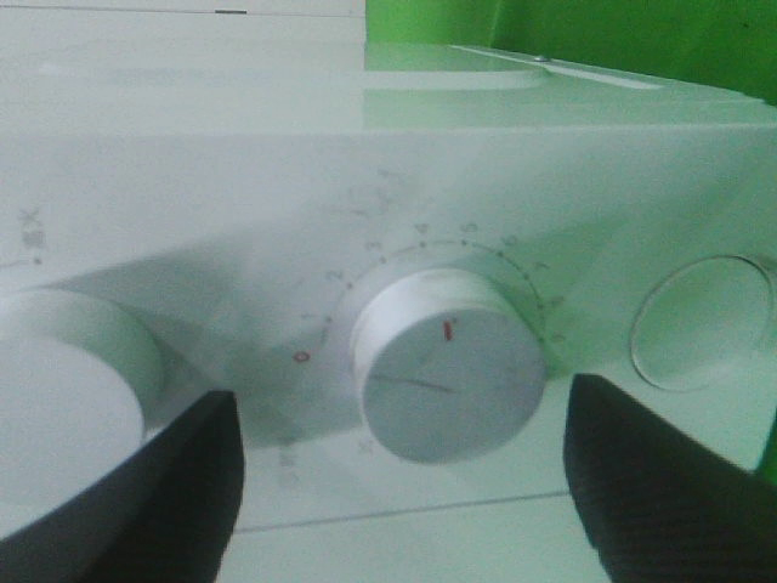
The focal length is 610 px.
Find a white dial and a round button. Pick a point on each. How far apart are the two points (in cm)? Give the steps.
White dial: at (448, 366), depth ≈ 11.0 cm
Round button: at (703, 321), depth ≈ 13.0 cm
Gap across the image ≈ 5.6 cm
Depth gap = 13.0 - 11.0 = 2.0 cm
Distance = √(gap across the image² + depth gap²) = √(5.6² + 2.0²) = 5.9 cm
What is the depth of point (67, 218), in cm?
10.7
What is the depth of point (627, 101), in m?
0.147
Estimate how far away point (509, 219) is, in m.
0.116
